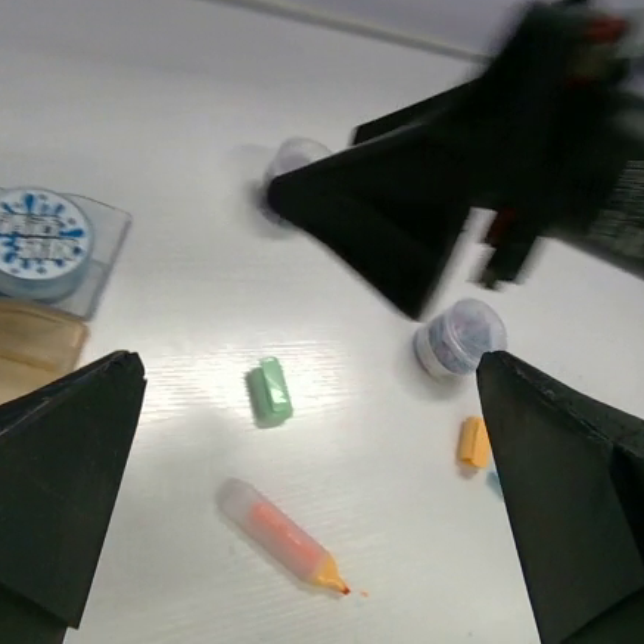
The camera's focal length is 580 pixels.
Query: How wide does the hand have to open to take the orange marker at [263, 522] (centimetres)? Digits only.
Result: 2.4
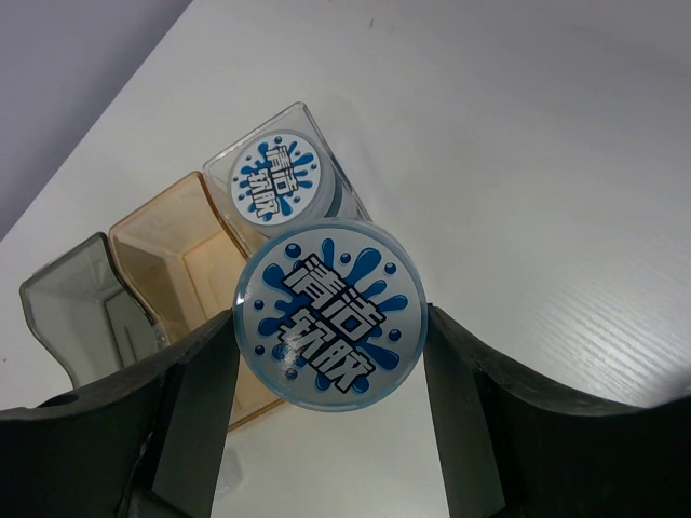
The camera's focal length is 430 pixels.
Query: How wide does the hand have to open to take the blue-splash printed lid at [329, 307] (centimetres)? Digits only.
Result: 5.9
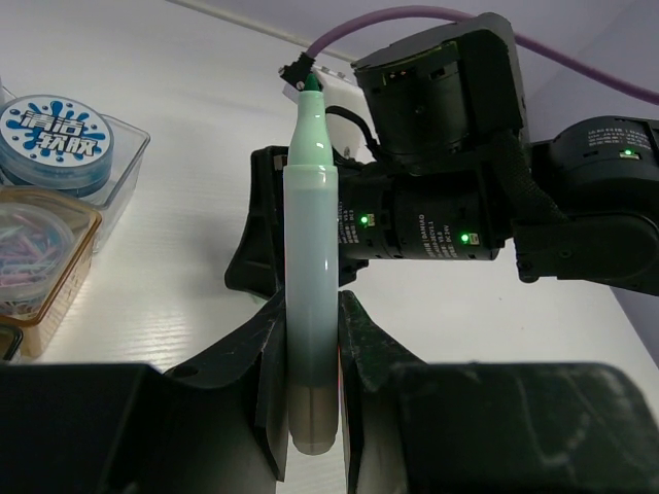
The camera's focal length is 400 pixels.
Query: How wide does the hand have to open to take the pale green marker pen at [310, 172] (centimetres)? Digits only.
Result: 1.3
